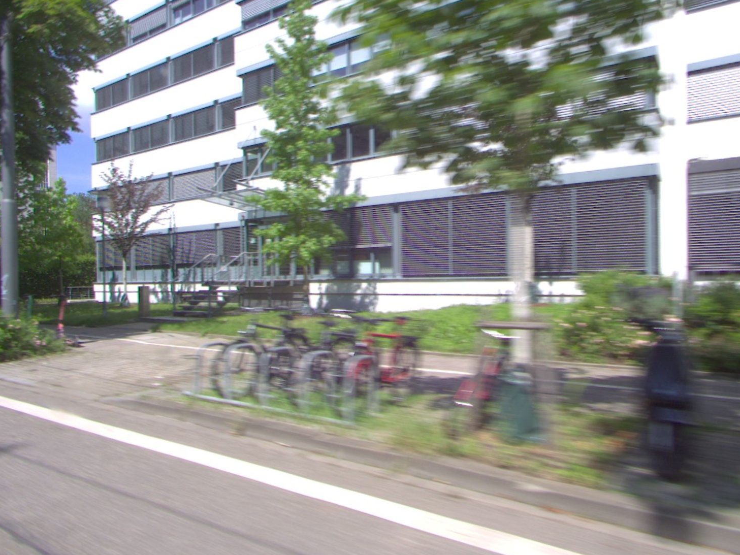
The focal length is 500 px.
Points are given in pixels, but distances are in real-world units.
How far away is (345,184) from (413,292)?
4.87 m

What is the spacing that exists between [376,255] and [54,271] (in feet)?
92.6

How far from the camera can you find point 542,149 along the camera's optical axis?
4495 millimetres

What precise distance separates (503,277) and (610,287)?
6.14 m

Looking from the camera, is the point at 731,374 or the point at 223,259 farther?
the point at 223,259

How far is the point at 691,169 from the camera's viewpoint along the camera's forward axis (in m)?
13.4

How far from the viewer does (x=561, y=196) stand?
14.3 metres

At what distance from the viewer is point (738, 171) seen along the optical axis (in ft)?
42.1

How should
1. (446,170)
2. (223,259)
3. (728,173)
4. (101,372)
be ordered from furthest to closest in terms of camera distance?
(223,259), (728,173), (101,372), (446,170)

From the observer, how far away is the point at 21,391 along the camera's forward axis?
7540mm

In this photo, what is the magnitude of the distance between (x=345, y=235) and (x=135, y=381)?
10.2 meters

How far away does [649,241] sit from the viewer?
12.9 meters

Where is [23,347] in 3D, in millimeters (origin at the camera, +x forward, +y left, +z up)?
(11332, 7344, -1429)

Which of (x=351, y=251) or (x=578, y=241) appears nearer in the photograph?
(x=578, y=241)

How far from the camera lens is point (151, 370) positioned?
8943 millimetres

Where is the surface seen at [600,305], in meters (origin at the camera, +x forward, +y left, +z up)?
(8.45, -4.06, -0.48)

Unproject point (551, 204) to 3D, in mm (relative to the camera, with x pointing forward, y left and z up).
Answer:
(14719, -5535, 2144)

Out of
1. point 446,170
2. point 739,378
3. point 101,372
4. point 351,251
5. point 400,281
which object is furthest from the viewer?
point 351,251

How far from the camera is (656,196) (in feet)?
42.9

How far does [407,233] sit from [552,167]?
1332cm

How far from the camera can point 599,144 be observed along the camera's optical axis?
4575mm

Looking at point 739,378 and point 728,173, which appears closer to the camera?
point 739,378

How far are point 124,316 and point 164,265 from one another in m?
10.8
